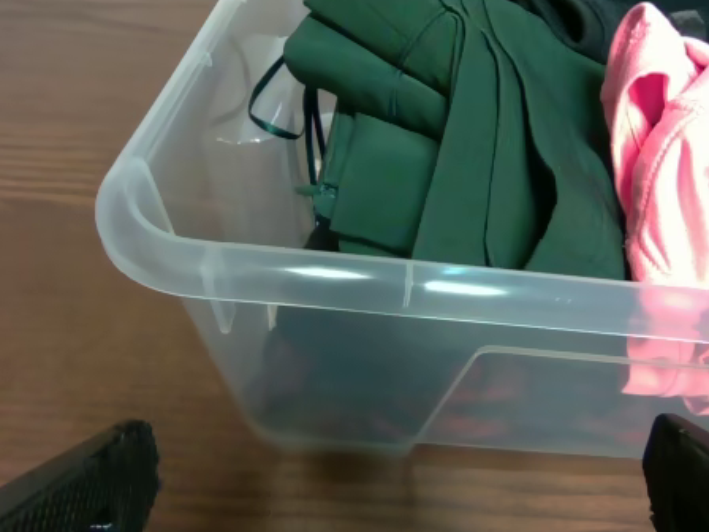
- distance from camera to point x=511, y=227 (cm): 15
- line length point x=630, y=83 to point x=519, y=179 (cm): 4
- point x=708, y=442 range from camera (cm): 7
